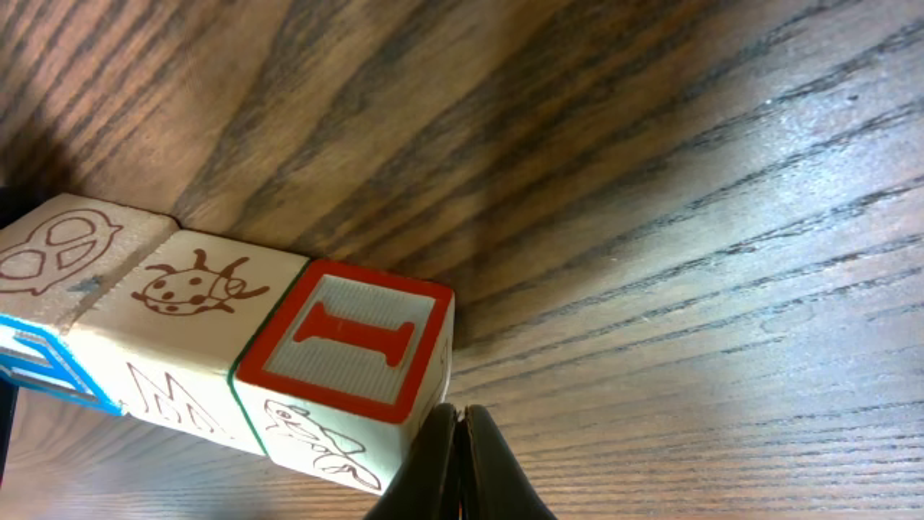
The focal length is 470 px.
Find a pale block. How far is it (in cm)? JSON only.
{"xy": [341, 374], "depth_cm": 7.5}
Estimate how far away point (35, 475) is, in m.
0.291
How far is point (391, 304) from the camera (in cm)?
8.6
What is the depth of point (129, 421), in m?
0.187
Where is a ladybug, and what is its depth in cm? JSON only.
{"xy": [184, 293], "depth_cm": 8.4}
